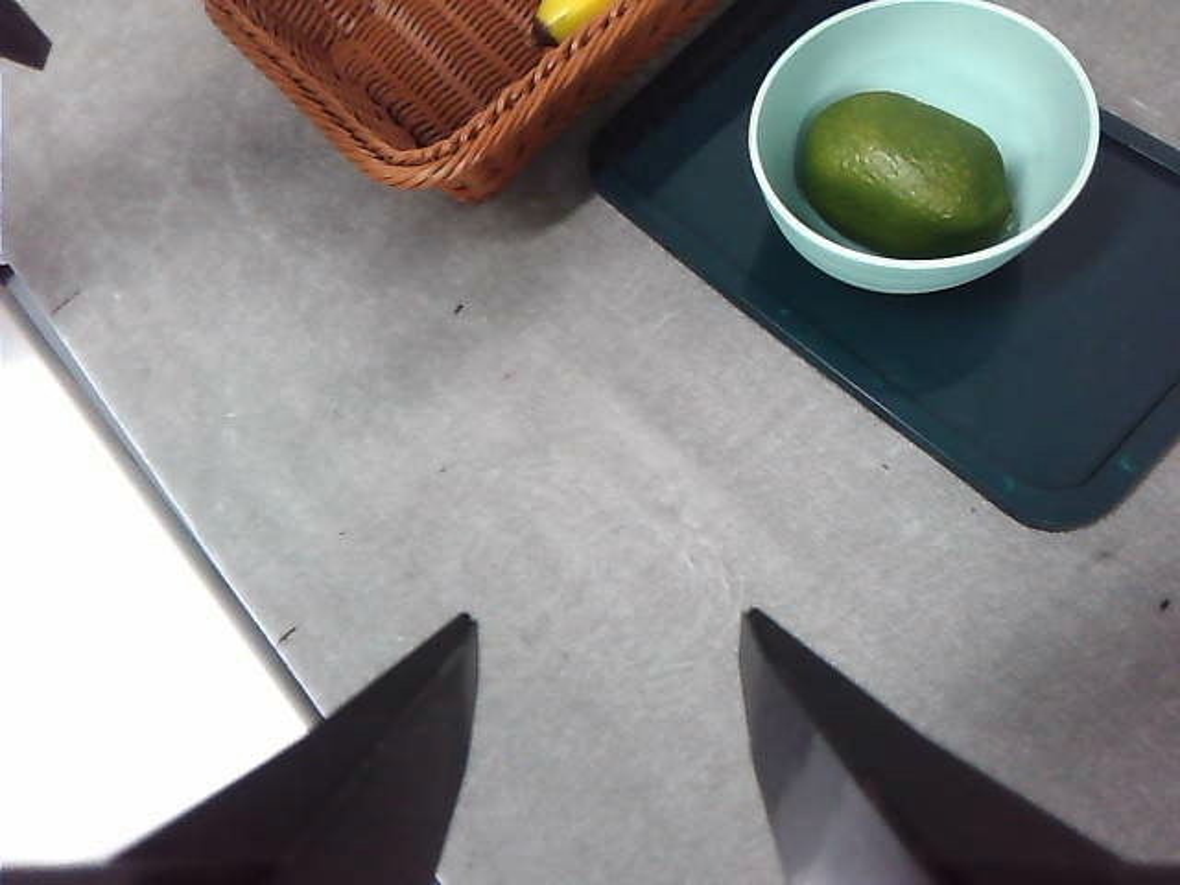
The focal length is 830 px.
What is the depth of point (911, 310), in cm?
33.9
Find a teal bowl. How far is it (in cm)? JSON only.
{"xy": [1050, 109], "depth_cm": 31.0}
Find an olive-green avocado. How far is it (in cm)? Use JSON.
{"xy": [902, 172], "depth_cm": 30.5}
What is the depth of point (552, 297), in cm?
37.3
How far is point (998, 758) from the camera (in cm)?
28.1
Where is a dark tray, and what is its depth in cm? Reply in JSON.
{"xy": [1035, 415], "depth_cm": 31.4}
